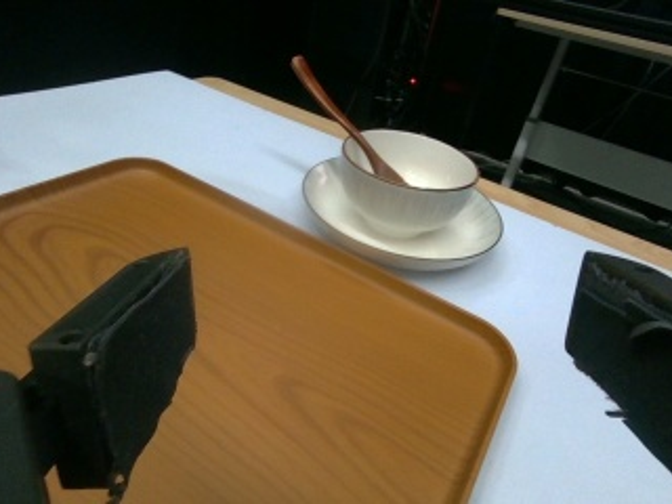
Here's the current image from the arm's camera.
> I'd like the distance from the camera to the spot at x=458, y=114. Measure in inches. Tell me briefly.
Roughly 79.2 inches from the viewpoint.
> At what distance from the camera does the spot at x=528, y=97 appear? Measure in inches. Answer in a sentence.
I'd say 71.2 inches.
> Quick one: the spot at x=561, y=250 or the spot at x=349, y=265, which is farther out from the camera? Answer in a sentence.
The farther one is the spot at x=561, y=250.
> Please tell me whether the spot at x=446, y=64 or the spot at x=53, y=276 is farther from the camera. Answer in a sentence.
The spot at x=446, y=64 is further away.
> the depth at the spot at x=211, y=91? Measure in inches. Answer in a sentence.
It's 25.8 inches away.
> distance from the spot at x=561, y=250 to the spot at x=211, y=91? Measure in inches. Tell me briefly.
Just about 20.0 inches.
